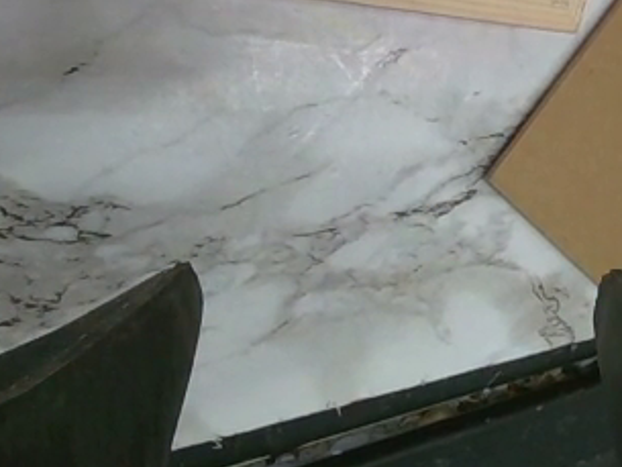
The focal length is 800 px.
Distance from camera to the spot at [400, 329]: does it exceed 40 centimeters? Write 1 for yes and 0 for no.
0
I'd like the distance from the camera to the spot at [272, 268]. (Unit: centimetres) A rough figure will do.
Roughly 23 centimeters from the viewpoint.
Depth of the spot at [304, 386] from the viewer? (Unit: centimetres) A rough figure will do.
25 centimeters from the camera.
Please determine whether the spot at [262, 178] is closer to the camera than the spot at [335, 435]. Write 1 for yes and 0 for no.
1
